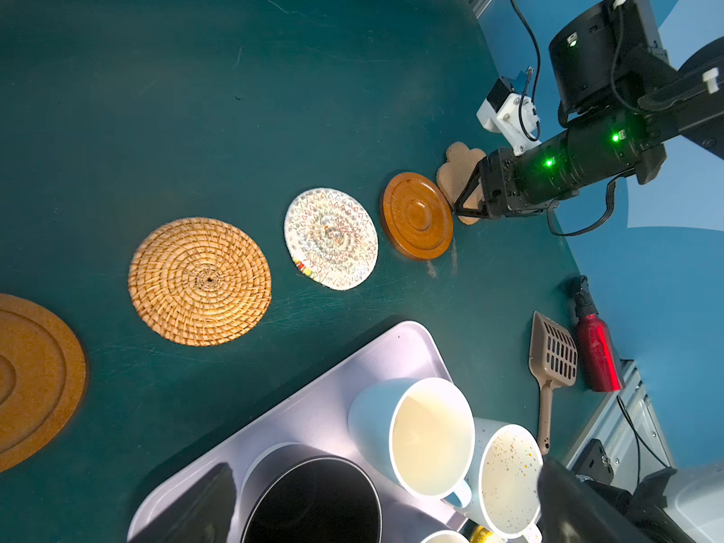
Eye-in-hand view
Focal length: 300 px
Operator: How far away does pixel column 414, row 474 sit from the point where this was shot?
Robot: 23.7 centimeters or so.
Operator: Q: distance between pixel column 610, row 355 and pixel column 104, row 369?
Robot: Close to 63.3 centimeters.
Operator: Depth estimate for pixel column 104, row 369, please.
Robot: Roughly 23.5 centimeters.
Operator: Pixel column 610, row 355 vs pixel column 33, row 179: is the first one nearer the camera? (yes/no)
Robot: no
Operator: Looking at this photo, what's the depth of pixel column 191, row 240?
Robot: The camera is 27.8 centimeters from pixel column 191, row 240.
